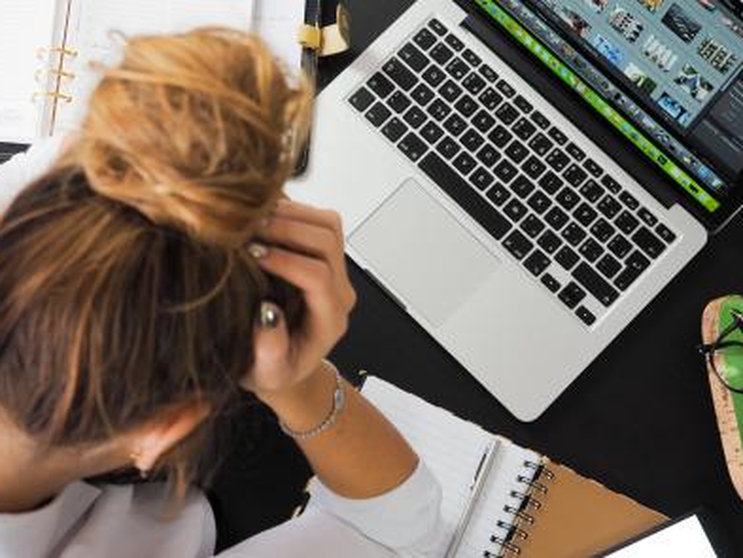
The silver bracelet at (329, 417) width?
Around 5.5 cm across.
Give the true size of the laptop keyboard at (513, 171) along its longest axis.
Around 27.5 cm, longest side.
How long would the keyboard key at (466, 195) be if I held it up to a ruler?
About 9.3 cm, I think.
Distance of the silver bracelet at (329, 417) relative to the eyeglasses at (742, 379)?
approx 35.0 cm
